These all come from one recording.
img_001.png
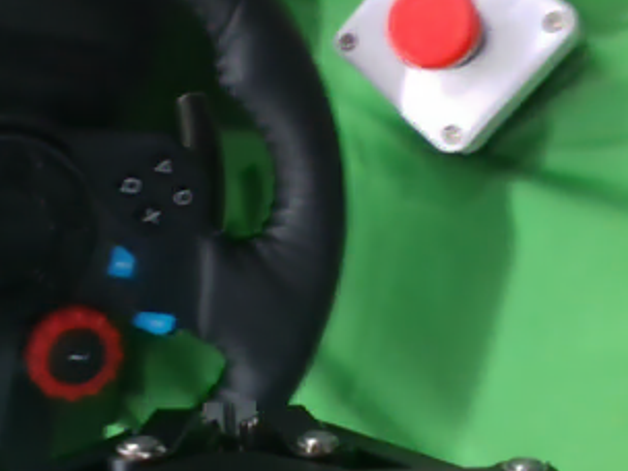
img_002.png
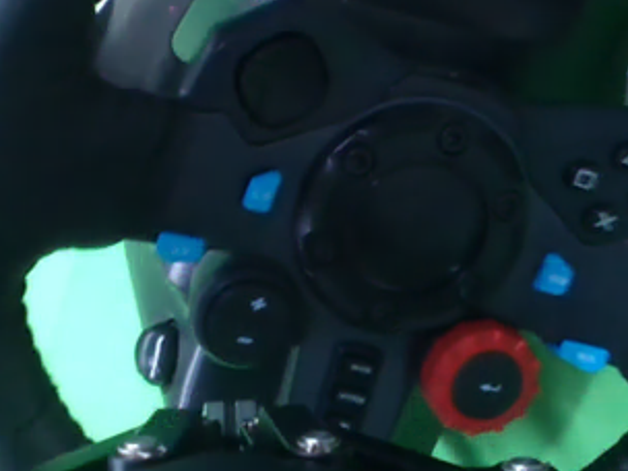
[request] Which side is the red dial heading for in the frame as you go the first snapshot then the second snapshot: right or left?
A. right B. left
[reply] A
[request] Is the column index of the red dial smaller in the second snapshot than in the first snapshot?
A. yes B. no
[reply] B
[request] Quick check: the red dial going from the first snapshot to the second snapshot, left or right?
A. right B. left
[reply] A
